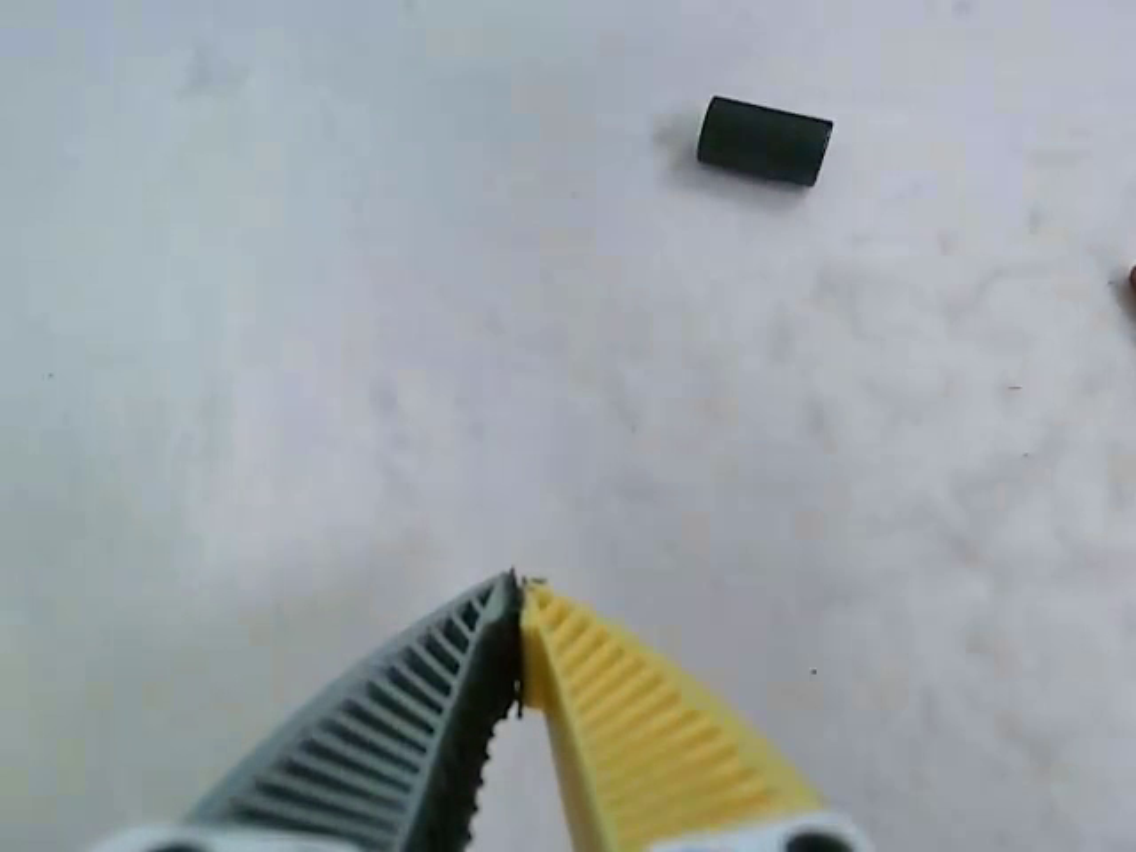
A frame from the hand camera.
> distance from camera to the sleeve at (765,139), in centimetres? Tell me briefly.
The sleeve at (765,139) appears at a camera distance of 20.6 centimetres.
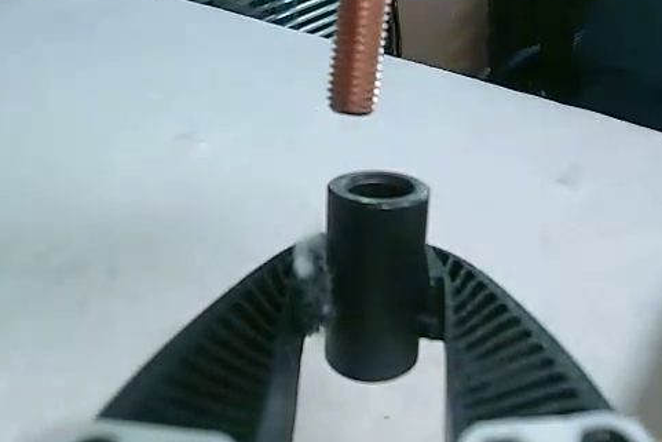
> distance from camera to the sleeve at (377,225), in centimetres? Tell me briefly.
The sleeve at (377,225) appears at a camera distance of 11.4 centimetres.
